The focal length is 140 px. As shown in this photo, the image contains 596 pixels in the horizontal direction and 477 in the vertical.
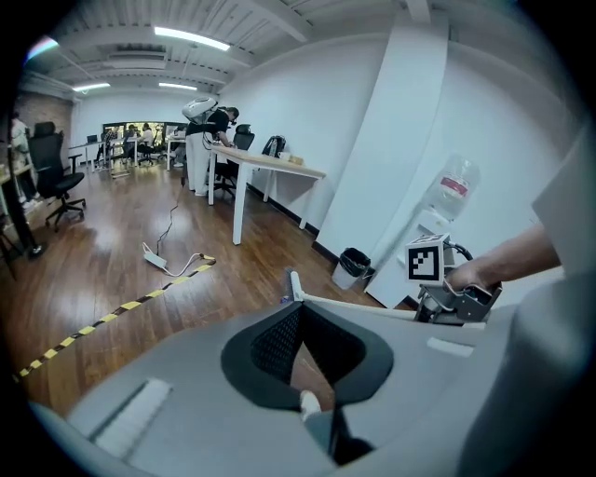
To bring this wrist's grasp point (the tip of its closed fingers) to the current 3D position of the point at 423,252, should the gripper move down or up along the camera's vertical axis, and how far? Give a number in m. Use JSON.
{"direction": "up", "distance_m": 0.026}

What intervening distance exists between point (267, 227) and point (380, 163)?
4.302 ft

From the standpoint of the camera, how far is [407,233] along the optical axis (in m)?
0.87

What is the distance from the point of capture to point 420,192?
95.0cm

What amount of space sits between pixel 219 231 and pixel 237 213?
1.293 ft

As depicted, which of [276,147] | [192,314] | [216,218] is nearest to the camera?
[192,314]

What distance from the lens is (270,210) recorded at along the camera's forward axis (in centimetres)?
209.0

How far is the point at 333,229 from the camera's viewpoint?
133.7 cm

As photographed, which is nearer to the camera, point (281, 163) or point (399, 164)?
point (399, 164)

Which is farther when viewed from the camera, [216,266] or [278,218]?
[278,218]

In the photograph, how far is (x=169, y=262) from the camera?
0.80 metres

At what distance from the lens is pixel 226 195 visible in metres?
2.09

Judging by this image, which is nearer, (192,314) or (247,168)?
(192,314)

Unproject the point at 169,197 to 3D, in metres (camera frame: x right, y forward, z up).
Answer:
(-1.774, 1.502, 0.501)

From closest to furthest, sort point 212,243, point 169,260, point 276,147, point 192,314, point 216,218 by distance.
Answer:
1. point 192,314
2. point 169,260
3. point 212,243
4. point 216,218
5. point 276,147

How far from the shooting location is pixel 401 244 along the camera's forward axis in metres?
0.91

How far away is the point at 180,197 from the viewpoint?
159.0 centimetres

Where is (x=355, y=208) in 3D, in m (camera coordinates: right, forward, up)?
(0.487, 1.157, 0.226)

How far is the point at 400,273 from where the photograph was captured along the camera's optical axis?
3.052 ft

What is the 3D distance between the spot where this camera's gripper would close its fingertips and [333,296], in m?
1.07

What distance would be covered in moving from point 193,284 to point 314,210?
4.830ft

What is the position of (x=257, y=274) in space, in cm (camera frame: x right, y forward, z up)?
(-31.1, 101.3, -30.2)

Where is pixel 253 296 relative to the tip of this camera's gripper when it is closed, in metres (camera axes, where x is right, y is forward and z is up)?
(-0.302, 0.739, -0.354)

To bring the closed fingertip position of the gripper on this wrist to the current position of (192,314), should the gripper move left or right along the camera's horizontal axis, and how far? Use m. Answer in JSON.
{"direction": "left", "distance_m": 0.597}

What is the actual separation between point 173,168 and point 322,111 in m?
3.70

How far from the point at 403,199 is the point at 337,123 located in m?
1.08

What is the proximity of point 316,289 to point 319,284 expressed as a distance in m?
0.07
